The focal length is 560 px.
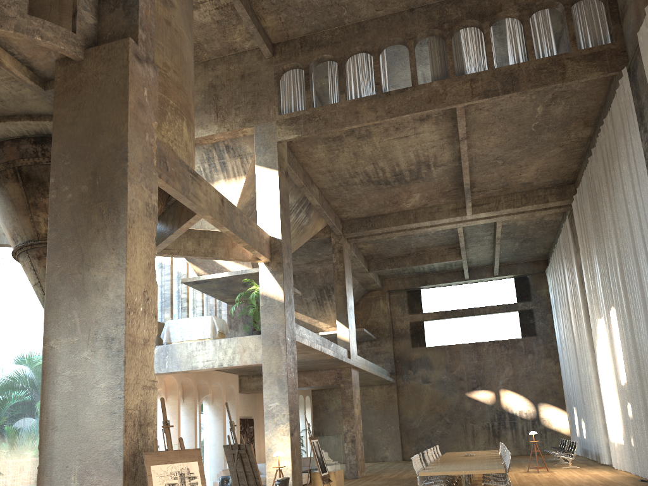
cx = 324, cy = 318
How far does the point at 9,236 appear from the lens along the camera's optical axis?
30.5 ft

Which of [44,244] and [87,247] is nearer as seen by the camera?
[87,247]

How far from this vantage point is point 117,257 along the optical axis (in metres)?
6.25

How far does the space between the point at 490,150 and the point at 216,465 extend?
13093mm

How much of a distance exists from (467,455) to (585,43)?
10428 mm

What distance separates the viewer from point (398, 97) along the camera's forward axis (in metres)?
13.2

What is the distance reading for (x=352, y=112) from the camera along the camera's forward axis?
13.4 meters

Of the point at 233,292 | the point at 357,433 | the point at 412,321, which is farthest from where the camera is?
the point at 412,321

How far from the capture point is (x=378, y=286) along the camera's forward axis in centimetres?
2865

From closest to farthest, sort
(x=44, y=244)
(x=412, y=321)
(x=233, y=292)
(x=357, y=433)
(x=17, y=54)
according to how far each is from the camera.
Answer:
(x=17, y=54)
(x=44, y=244)
(x=233, y=292)
(x=357, y=433)
(x=412, y=321)

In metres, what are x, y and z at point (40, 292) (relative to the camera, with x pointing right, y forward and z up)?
(-4.73, 9.29, 0.43)

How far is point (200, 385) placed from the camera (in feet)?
59.1

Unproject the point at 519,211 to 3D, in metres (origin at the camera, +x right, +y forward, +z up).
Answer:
(6.84, 19.48, 3.75)

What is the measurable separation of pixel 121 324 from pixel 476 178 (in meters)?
14.6

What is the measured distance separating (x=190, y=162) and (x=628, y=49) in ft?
31.0

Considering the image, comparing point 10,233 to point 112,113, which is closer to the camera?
point 112,113

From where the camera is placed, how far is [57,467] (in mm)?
5975

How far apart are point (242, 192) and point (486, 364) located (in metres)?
17.1

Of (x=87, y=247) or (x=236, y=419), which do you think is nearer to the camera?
(x=87, y=247)

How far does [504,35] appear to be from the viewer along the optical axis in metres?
17.6

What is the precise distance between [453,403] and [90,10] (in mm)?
24148

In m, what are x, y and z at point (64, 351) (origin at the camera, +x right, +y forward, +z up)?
(-2.90, 6.22, -0.37)

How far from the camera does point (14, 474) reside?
4363cm
